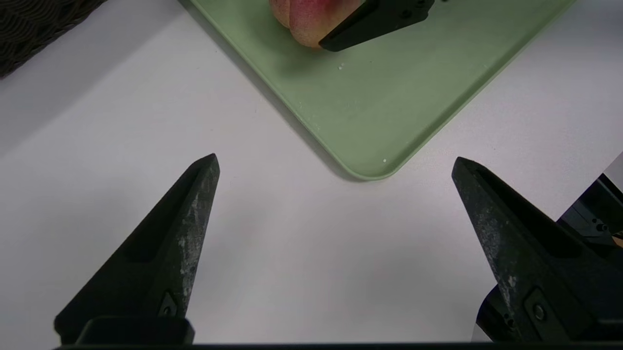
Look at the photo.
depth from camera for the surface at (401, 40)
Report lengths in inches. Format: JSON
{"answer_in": 11}
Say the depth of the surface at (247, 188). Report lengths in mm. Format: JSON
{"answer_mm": 266}
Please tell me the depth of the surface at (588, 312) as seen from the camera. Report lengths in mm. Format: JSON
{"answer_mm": 63}
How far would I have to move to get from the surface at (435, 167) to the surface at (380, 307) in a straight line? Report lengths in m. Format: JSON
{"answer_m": 0.13}
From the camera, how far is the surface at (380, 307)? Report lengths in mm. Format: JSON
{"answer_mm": 270}
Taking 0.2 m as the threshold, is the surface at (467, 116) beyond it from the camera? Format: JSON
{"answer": true}
